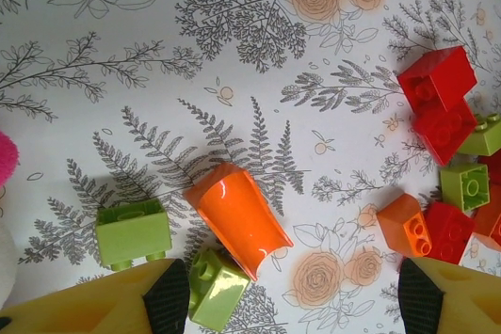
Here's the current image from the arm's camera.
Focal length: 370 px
Input: If a box is put right beside the green lego at (134, 230) on its left-hand side in the picture, is it horizontally closer to the light green brick at (493, 133) than the green lego at (134, 230) is?
Output: No
Input: If this image were projected onto a thin translucent screen, which side of the green lego at (134, 230) would the light green brick at (493, 133) seem to be on, left or right, to someone standing behind the screen?
Output: Left
